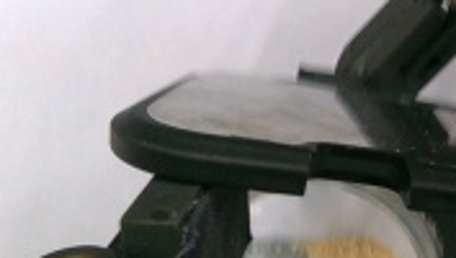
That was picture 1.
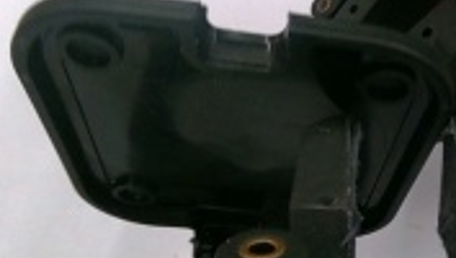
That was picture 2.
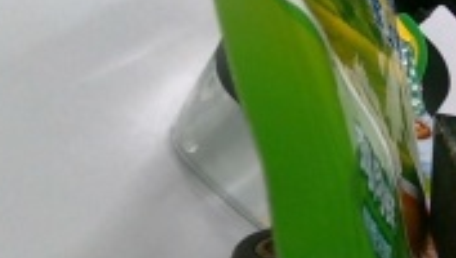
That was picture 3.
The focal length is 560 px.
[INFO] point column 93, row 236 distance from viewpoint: 22.5 centimeters.
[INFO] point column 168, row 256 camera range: 23.0 centimeters.
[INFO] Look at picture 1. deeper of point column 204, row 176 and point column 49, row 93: Point column 49, row 93.
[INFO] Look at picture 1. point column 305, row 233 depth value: 21.7 centimeters.
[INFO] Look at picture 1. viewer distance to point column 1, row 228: 22.7 centimeters.
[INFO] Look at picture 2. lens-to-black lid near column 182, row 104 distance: 9.1 centimeters.
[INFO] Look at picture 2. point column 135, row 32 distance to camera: 7.9 centimeters.
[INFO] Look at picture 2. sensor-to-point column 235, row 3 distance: 29.9 centimeters.
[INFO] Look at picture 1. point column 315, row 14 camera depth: 27.1 centimeters.
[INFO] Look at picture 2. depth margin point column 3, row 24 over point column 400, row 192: 19.0 centimeters.
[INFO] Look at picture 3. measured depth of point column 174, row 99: 25.9 centimeters.
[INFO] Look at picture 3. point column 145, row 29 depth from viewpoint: 26.8 centimeters.
